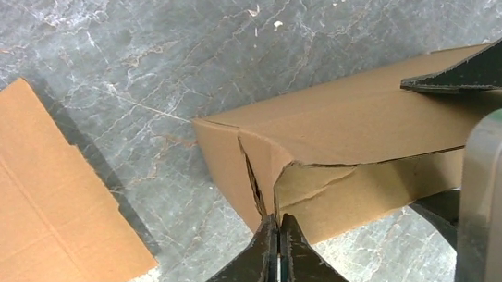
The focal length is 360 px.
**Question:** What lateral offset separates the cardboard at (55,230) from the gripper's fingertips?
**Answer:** Close to 18 centimetres left.

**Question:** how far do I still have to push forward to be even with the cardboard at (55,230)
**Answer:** 7 centimetres forward.

